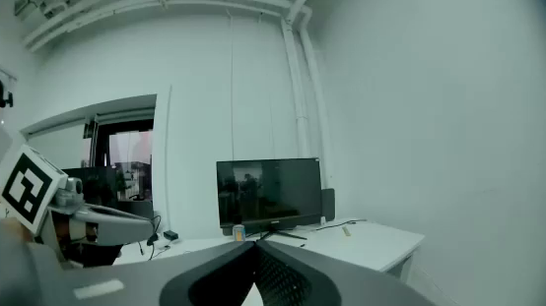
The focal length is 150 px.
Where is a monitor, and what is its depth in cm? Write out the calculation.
Pixel: (268, 194)
Endpoints: (268, 160), (271, 225)
Apparent span = √((271 - 268)² + (225 - 160)²) = 65 px
Physical span ≈ 36.3 cm
Depth = focal length × physical span / apparent span = 150 × 36.3 / 65 = 83.8 cm
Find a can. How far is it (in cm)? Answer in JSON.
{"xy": [239, 231], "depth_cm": 61.4}
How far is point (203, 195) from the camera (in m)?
0.951
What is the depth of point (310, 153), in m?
1.059
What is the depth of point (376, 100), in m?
0.789
